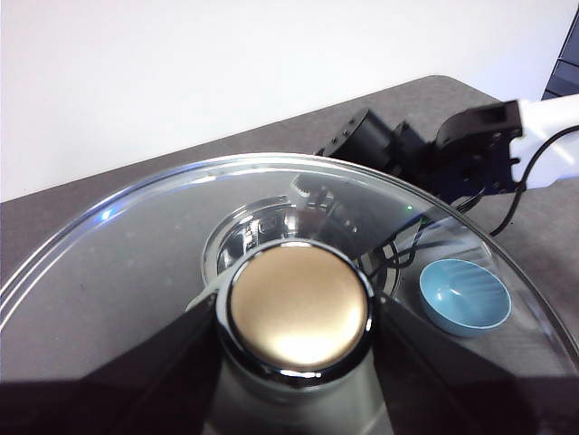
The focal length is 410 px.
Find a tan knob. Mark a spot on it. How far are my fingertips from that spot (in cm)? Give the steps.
Where the fingertips would meet: at (295, 301), depth ≈ 13.3 cm
Tan knob: at (298, 303), depth ≈ 10.6 cm
Ahead = object depth − fingertip depth = 10.6 − 13.3 = -2.7 cm
Right of the fingertips ≈ 0.1 cm
Down from the fingertips ≈ -0.5 cm
Total distance = √(ahead² + right² + down²) = √((-2.7)² + 0.1² + (-0.5)²) = 2.7 cm
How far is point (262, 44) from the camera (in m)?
0.872
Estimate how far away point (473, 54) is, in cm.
125.2
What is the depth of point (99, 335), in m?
0.159
